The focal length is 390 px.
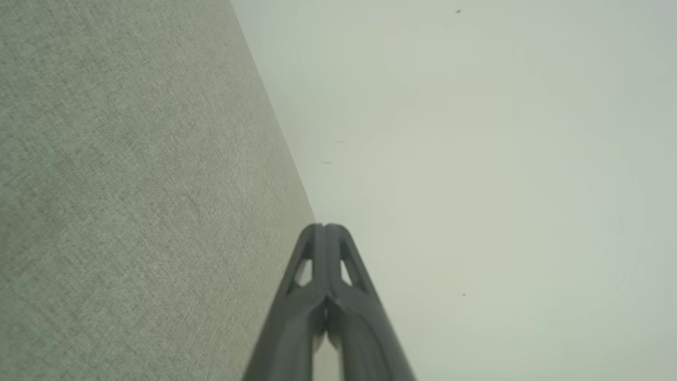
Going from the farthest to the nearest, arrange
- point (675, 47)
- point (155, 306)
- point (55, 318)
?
point (675, 47) → point (155, 306) → point (55, 318)

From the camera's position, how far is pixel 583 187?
0.571m

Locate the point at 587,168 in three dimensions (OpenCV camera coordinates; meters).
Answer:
(0.346, -0.030, 0.559)

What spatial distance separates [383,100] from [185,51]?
35.1cm

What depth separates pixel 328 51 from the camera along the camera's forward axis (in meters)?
0.563

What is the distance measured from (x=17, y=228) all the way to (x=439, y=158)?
1.695ft

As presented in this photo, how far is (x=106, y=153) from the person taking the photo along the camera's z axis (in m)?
0.175

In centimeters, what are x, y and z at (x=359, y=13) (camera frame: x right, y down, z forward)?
(2.7, -23.7, 54.1)

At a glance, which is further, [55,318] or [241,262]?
[241,262]

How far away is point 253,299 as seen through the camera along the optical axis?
28.6 centimetres

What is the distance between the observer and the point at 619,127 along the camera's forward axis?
0.534 m

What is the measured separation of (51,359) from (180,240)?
9.4cm

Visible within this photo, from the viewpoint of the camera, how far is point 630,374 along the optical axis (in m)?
0.702

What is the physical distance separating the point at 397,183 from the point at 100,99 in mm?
460

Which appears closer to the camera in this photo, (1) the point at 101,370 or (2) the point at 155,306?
(1) the point at 101,370

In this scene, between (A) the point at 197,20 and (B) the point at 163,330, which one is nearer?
(B) the point at 163,330

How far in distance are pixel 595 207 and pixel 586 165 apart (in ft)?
0.239

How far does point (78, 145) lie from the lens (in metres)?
0.161

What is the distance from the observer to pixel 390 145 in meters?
0.577

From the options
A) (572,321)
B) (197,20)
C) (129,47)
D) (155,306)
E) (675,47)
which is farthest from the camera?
(572,321)

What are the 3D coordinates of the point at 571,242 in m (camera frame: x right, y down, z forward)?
(0.357, 0.081, 0.605)

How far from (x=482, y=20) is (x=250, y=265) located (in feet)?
1.459

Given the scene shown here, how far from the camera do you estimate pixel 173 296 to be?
199mm
